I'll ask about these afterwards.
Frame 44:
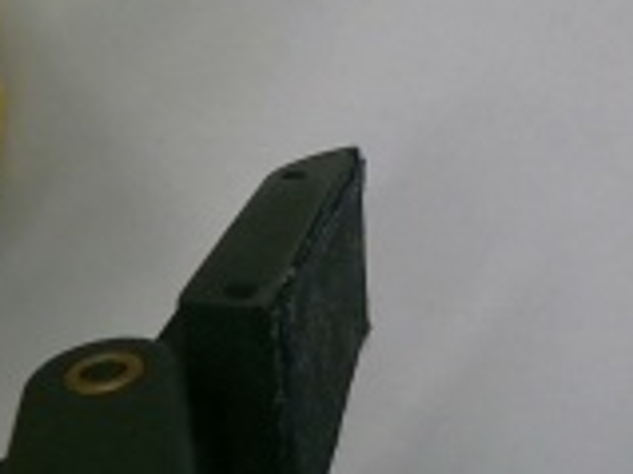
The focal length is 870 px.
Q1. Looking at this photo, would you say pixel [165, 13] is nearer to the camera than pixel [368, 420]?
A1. no

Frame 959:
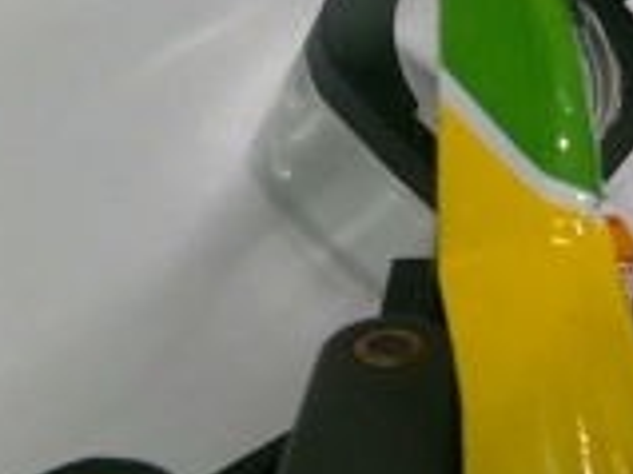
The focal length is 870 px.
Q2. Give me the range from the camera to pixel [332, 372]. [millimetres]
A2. roughly 77 mm

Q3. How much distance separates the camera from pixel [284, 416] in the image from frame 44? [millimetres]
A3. roughly 78 mm

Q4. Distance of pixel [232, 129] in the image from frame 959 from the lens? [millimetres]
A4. roughly 260 mm

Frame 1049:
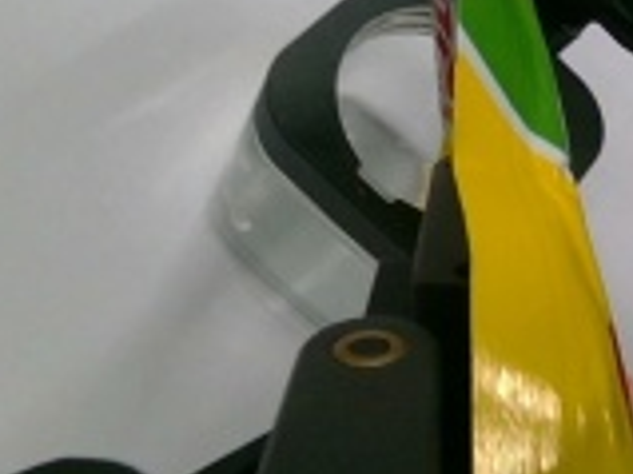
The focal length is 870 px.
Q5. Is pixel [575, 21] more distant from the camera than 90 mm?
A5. yes

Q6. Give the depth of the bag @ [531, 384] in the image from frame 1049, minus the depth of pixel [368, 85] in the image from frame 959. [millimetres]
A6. -104 mm

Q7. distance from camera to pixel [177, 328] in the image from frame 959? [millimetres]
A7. roughly 242 mm

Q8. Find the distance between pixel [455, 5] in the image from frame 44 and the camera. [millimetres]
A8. roughly 208 mm

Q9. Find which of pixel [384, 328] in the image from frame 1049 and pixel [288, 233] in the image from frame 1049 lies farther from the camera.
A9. pixel [288, 233] in the image from frame 1049

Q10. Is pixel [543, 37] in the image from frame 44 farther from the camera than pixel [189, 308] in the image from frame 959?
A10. no

